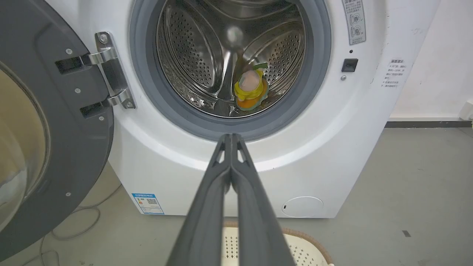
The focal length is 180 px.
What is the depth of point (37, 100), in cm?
24.0
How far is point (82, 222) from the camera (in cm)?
59.2
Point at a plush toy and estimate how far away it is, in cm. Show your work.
Position in the image: (250, 89)
Edge pixels: (234, 87), (267, 86)
Span in the image = √((267 - 234)² + (87 - 86)²) = 33 px
Real span ≈ 12.2 cm
Distance = focal length × real span / span in the image = 180 × 12.2 / 33 = 66.5 cm
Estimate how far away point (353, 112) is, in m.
0.33
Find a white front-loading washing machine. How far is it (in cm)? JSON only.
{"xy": [123, 68], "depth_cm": 32.4}
